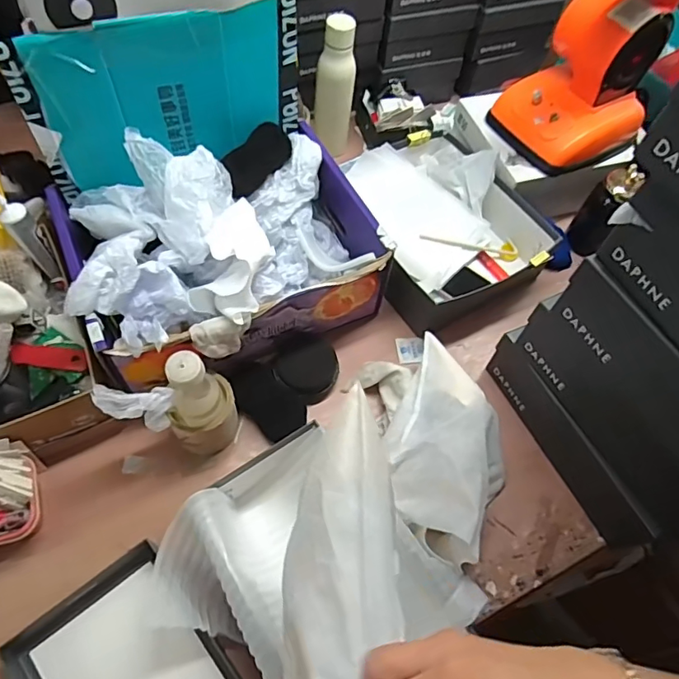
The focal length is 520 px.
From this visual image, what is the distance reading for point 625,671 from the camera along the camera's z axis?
0.29 m

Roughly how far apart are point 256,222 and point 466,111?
0.48 metres

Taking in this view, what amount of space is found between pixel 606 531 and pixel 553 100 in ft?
2.12

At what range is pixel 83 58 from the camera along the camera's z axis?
60.8 cm

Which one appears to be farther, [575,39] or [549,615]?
[549,615]

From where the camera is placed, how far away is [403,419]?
681 millimetres

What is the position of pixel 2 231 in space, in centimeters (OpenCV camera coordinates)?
(-45.9, -14.7, 70.3)

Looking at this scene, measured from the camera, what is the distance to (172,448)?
0.69 metres

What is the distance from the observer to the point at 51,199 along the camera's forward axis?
0.70 metres

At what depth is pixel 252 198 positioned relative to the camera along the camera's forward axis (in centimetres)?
73.5

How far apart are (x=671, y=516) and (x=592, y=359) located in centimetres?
20.1

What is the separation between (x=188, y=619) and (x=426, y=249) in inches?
24.21

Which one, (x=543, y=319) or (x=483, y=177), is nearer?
(x=543, y=319)

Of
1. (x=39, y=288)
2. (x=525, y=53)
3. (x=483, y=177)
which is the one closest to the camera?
(x=39, y=288)

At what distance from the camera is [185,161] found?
68.2cm

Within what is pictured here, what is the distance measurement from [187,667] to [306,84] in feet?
2.94

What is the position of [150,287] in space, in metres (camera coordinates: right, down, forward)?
(-0.223, -0.061, 0.608)

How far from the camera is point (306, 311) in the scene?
709 mm

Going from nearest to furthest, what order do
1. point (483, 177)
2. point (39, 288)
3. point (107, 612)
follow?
point (107, 612), point (39, 288), point (483, 177)

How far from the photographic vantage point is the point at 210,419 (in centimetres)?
61.8

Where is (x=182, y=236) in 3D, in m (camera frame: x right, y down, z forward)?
(-0.200, -0.131, 0.660)

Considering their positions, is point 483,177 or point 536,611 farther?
point 536,611

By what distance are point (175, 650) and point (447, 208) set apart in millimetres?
737
